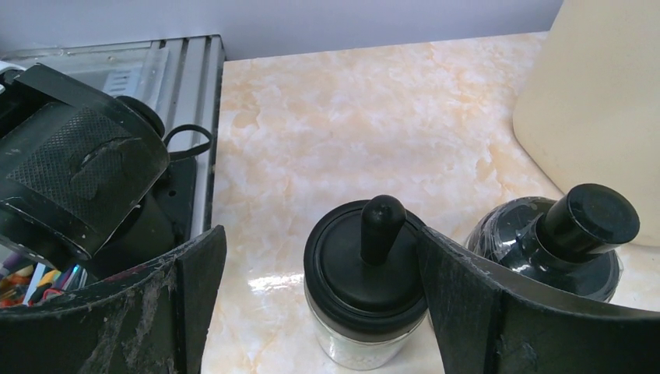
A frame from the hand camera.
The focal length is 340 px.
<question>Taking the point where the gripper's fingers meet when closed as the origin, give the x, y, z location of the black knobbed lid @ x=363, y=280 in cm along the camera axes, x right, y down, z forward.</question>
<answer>[1.8, 1.7, -1.0]</answer>
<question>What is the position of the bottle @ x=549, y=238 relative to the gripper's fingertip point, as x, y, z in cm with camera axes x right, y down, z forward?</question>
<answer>[9.1, -0.1, -1.6]</answer>
